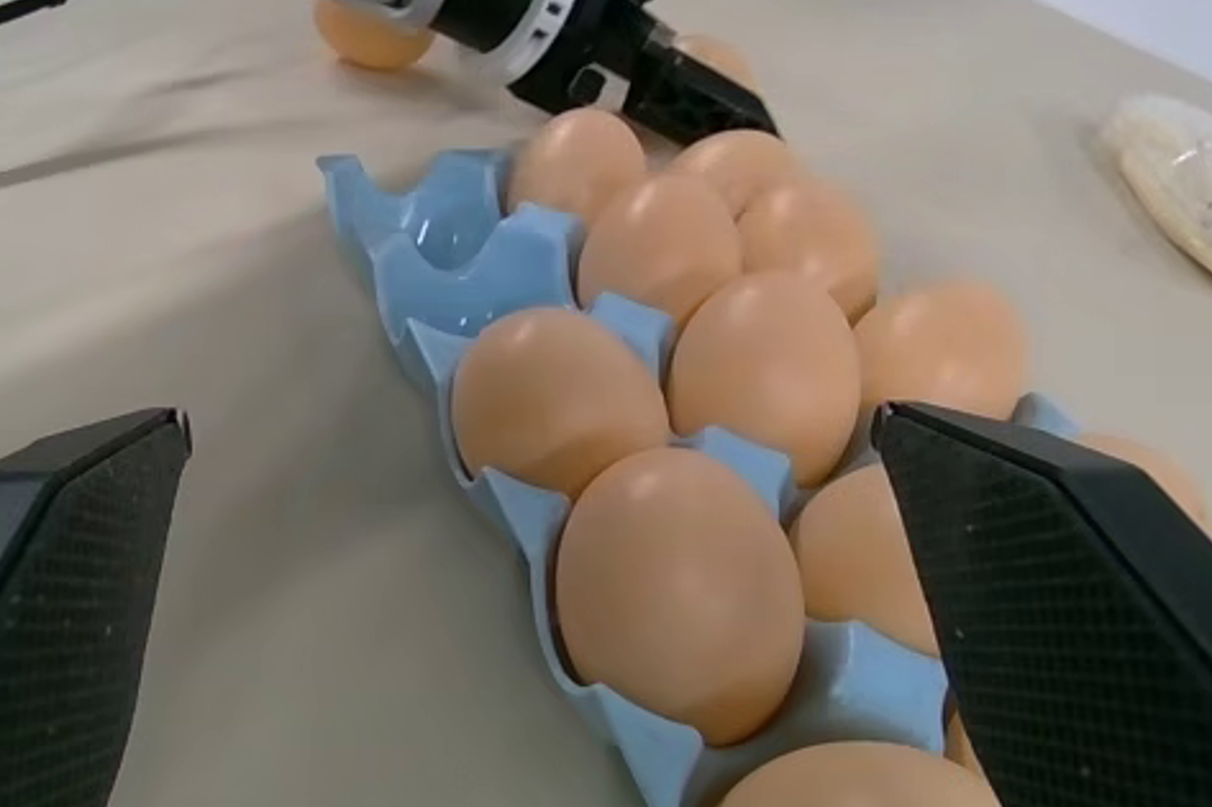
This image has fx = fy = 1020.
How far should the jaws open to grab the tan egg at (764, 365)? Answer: 4.1 cm.
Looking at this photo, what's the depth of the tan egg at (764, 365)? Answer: 22.2 cm.
